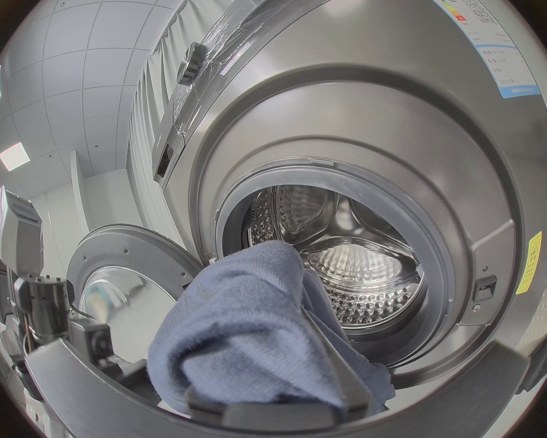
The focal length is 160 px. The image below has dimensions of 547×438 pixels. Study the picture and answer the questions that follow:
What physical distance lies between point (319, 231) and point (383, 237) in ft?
0.600

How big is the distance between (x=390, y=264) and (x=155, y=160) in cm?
64.8

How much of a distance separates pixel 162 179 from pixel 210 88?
257 mm

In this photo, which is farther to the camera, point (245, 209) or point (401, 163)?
point (245, 209)

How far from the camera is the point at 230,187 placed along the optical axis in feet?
0.611

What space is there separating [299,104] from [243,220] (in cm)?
19.3

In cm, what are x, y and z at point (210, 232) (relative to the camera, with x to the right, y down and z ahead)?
(-11.2, 2.5, 26.7)

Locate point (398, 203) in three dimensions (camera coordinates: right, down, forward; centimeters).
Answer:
(8.5, -1.0, 8.9)

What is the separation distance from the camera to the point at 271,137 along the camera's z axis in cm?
13.4

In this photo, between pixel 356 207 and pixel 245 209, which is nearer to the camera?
pixel 245 209

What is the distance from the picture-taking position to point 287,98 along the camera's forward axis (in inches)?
4.25

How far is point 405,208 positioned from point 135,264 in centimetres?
40.5

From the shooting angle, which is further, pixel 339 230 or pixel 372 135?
pixel 339 230

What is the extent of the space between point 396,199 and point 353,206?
30.8 centimetres

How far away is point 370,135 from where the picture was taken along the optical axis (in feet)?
0.289

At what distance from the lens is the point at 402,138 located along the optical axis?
0.075 m

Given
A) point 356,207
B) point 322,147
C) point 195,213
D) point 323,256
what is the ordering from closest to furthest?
point 322,147 → point 195,213 → point 356,207 → point 323,256

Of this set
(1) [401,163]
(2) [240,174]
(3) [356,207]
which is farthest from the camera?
(3) [356,207]

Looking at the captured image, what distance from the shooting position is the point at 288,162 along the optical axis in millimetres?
129

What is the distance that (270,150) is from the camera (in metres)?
0.140

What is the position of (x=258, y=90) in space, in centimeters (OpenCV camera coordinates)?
(-1.3, -11.3, 11.4)

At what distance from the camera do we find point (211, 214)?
24.4cm

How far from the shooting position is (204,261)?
1.041 feet
